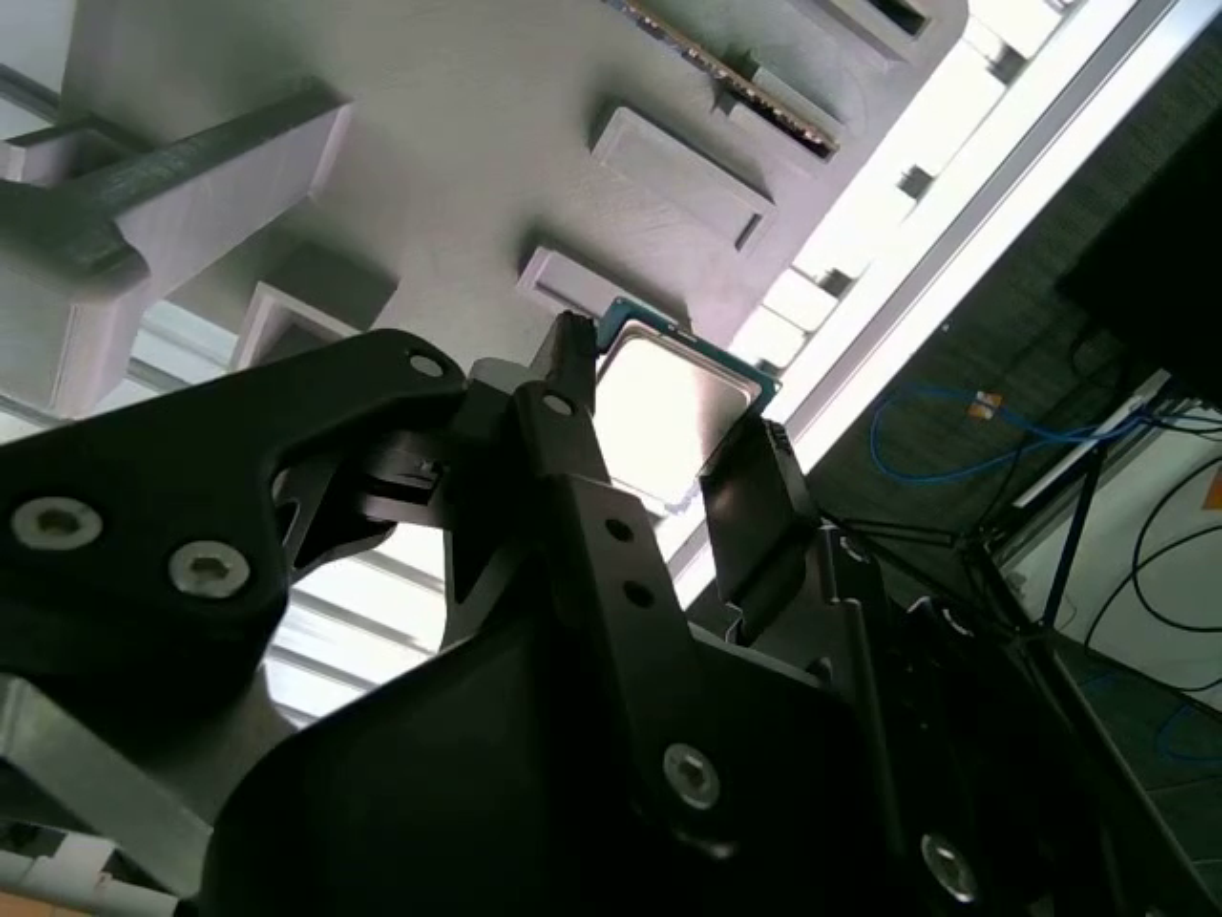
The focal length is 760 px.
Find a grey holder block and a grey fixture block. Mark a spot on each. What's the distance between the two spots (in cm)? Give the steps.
Grey holder block: at (319, 297), depth ≈ 22.7 cm
Grey fixture block: at (634, 148), depth ≈ 22.1 cm
Difference across the image ≈ 10.4 cm
Depth difference = 22.7 - 22.1 = 0.6 cm
Total distance = √(difference across the image² + depth difference²) = √(10.4² + 0.6²) = 10.4 cm
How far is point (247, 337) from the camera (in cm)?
22.2
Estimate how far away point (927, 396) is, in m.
1.237
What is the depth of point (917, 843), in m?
0.069
